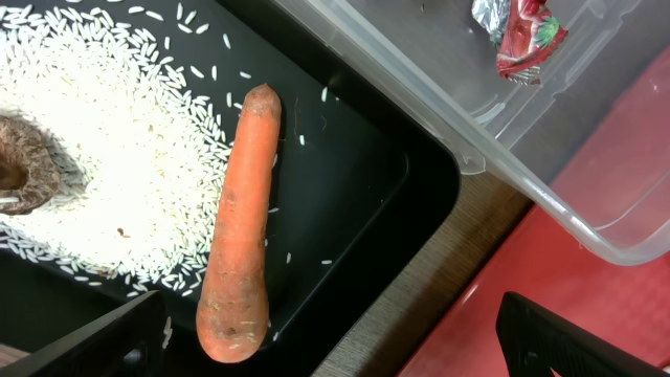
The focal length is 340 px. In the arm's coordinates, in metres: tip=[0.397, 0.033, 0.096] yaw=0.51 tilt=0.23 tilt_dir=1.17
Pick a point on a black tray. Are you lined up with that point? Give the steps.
Black tray: pixel (366, 184)
Where the gripper would land: (301, 192)
Gap right in the picture ≈ 0.037 m
Gap up in the picture ≈ 0.003 m
Picture right, in the arm's axes = (cos(yaw), sin(yaw)) = (cos(0.51), sin(0.51)) = (0.873, 0.488)
Picture up, in the arm's axes = (-sin(yaw), cos(yaw)) = (-0.488, 0.873)
Move = gap right · picture right + gap up · picture up = 0.037 · (0.873, 0.488) + 0.003 · (-0.488, 0.873) = (0.031, 0.021) m
New position = tip + move = (0.397, 0.033) + (0.031, 0.021) = (0.428, 0.054) m
Distance to move = √(0.031² + 0.021²) = 0.037 m
Lined up (within 0.02 m)? 0.037 ≥ 0.02, so no
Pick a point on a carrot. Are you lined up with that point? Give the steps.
Carrot: pixel (231, 318)
Where the gripper would land: (301, 192)
Gap right in the picture ≈ -0.039 m
Gap up in the picture ≈ -0.054 m
Picture right, in the arm's axes = (cos(yaw), sin(yaw)) = (cos(0.51), sin(0.51)) = (0.873, 0.488)
Picture up, in the arm's axes = (-sin(yaw), cos(yaw)) = (-0.488, 0.873)
Move = gap right · picture right + gap up · picture up = -0.039 · (0.873, 0.488) + (-0.054) · (-0.488, 0.873) = (-0.008, -0.066) m
New position = tip + move = (0.397, 0.033) + (-0.008, -0.066) = (0.389, -0.033) m
Distance to move = √((-0.008)² + (-0.066)²) = 0.066 m
Lined up (within 0.02 m)? 0.066 ≥ 0.02, so no
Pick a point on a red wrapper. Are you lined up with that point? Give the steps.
Red wrapper: pixel (536, 35)
Where the gripper would land: (301, 192)
Gap right in the picture ≈ 0.108 m
Gap up in the picture ≈ 0.082 m
Picture right, in the arm's axes = (cos(yaw), sin(yaw)) = (cos(0.51), sin(0.51)) = (0.873, 0.488)
Picture up, in the arm's axes = (-sin(yaw), cos(yaw)) = (-0.488, 0.873)
Move = gap right · picture right + gap up · picture up = 0.108 · (0.873, 0.488) + 0.082 · (-0.488, 0.873) = (0.054, 0.124) m
New position = tip + move = (0.397, 0.033) + (0.054, 0.124) = (0.451, 0.157) m
Distance to move = √(0.054² + 0.124²) = 0.135 m
Lined up (within 0.02 m)? 0.135 ≥ 0.02, so no
